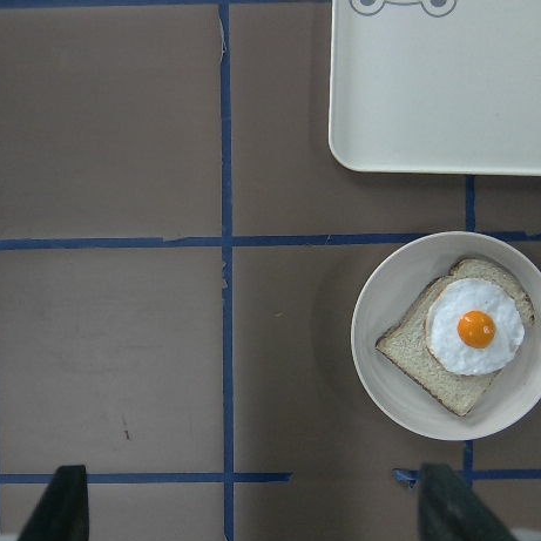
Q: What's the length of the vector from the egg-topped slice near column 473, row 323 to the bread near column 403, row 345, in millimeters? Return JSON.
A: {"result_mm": 66}
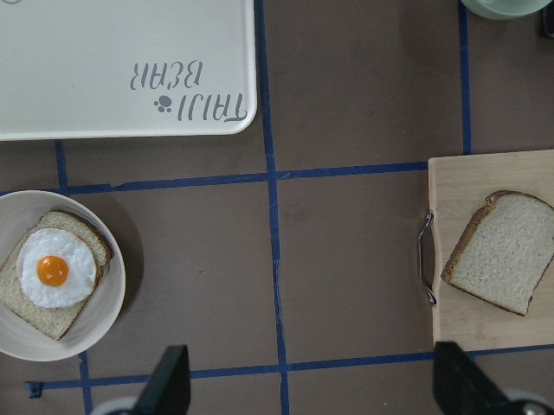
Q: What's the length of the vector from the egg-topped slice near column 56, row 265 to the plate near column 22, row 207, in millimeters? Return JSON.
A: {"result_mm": 80}
